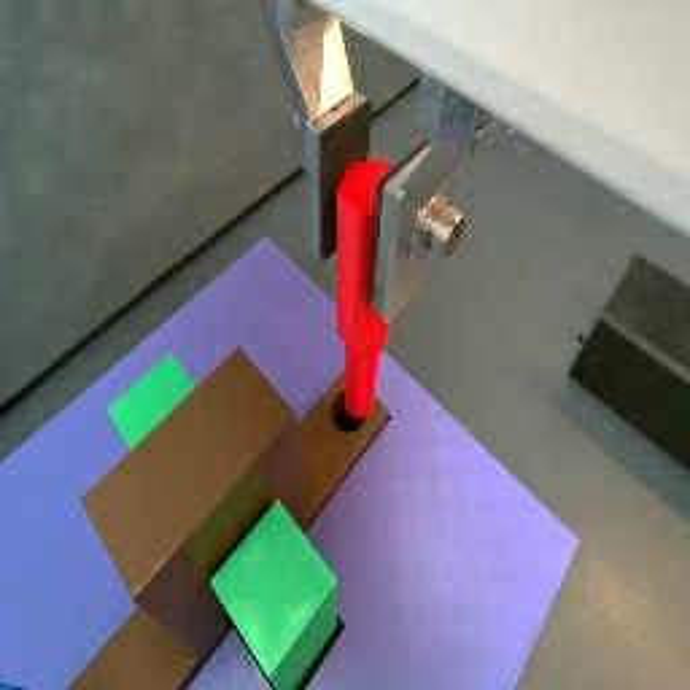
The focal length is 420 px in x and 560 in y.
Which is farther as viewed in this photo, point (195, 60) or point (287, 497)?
point (195, 60)

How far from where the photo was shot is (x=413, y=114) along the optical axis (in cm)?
47.0

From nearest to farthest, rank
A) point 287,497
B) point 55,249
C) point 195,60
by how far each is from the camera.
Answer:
point 287,497, point 55,249, point 195,60

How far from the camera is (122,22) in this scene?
32.0 cm

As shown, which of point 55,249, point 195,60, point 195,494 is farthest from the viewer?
point 195,60

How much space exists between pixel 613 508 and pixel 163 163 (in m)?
0.375

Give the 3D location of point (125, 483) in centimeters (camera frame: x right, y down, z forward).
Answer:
(-6.3, 3.1, 12.5)

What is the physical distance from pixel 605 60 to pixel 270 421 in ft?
0.357

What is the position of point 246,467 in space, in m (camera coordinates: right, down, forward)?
(-0.027, 0.027, 0.128)

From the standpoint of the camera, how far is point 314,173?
0.448ft

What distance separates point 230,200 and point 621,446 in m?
0.334

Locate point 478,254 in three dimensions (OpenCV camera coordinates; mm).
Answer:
(124, -61, 368)

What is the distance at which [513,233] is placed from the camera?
38.2 centimetres

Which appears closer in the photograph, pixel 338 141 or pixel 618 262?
pixel 338 141

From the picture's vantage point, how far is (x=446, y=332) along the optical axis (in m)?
0.327

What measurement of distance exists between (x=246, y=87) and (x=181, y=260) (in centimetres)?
13.1

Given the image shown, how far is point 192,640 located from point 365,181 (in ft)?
0.450

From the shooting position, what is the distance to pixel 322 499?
19.9 cm

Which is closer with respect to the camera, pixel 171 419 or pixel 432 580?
pixel 171 419

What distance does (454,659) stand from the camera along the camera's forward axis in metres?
0.177

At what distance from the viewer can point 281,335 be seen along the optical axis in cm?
25.5

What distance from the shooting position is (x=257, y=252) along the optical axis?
11.30 inches

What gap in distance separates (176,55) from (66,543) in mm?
289
